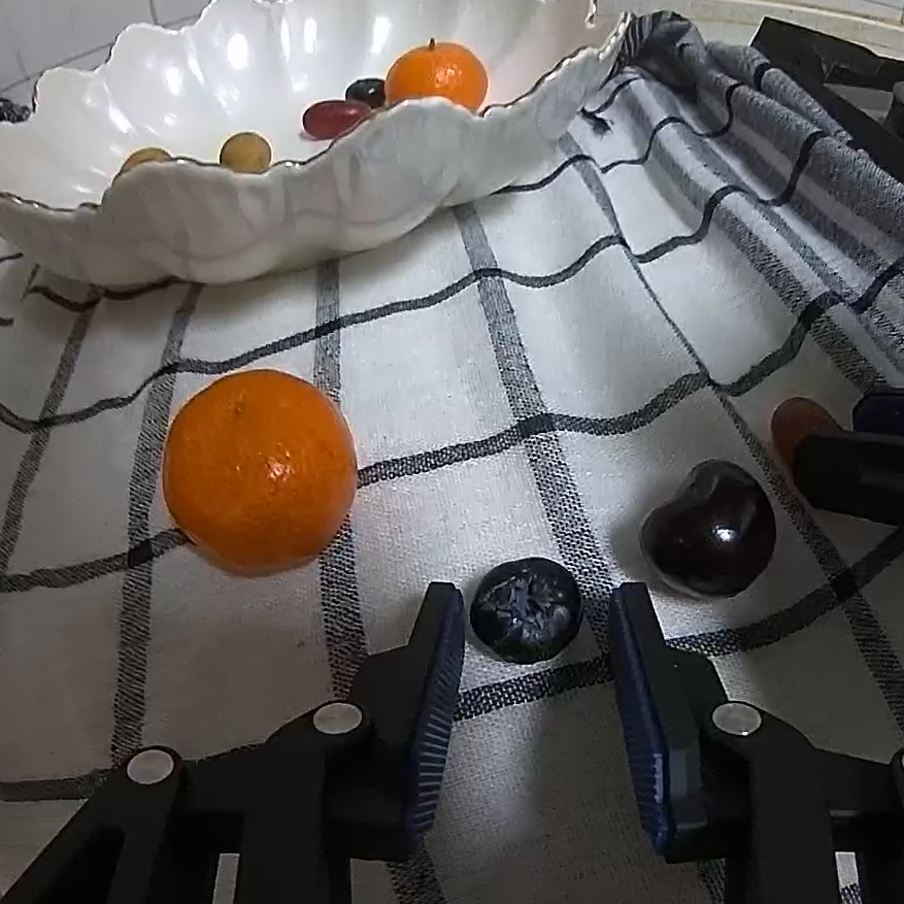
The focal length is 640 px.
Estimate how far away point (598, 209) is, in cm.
21.3
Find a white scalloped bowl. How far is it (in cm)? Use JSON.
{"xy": [213, 234], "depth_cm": 14.7}
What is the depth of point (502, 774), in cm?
10.9
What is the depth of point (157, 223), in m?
0.14
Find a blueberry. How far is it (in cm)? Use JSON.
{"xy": [525, 623], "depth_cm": 11.8}
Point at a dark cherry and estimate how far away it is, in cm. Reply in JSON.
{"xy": [708, 530], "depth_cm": 12.1}
